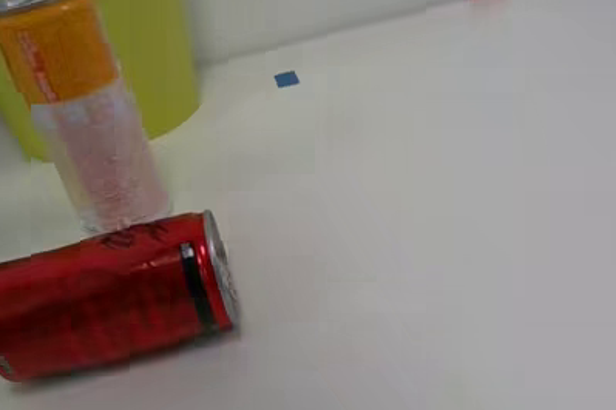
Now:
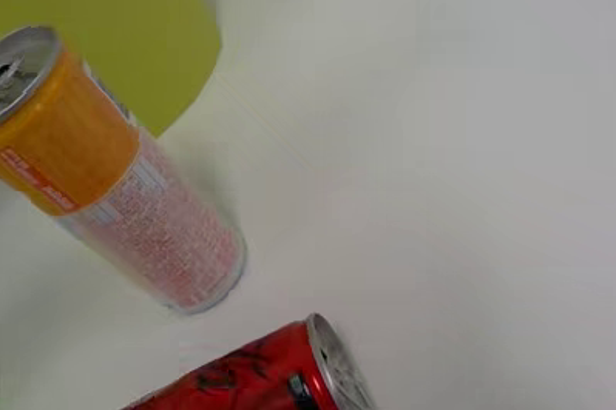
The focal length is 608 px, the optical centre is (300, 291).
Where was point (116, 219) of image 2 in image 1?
[82, 122]
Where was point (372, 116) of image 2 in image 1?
[298, 153]
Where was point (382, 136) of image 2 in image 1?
[301, 163]
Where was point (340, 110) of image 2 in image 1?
[275, 148]
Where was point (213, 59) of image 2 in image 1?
[189, 114]
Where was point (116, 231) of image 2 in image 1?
[78, 134]
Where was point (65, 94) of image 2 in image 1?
[79, 12]
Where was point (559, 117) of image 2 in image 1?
[429, 162]
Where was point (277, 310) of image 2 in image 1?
hidden
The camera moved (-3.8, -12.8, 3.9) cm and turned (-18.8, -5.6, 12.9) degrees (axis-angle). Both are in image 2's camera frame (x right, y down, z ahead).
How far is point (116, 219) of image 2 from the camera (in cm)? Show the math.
In image 1: (82, 122)
Lens distortion: small
With the camera's turn undone = (82, 122) rotated by (18.8, 5.6, -12.9) degrees = (61, -54)
Shift in y = -54 - 219 = -273 px
Pixels from centre = -54 - 291 = -345 px
Depth = (focal length * move down - pixels from centre * move ahead) / shift = (608 * (-12.8) - (-345) * 3.9) / (-273) = (-7782.4 - (-1345.5)) / (-273) = -6436.9 / (-273) = 23.6 cm
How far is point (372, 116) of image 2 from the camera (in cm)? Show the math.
In image 1: (298, 153)
Lens distortion: small
With the camera's turn undone = (298, 153) rotated by (18.8, 5.6, -12.9) degrees = (301, -84)
Shift in y = -84 - 116 = -200 px
Pixels from centre = -84 - 291 = -375 px
Depth = (focal length * move down - pixels from centre * move ahead) / shift = (608 * (-12.8) - (-375) * 3.9) / (-200) = (-7782.4 - (-1462.5)) / (-200) = -6319.9 / (-200) = 31.6 cm
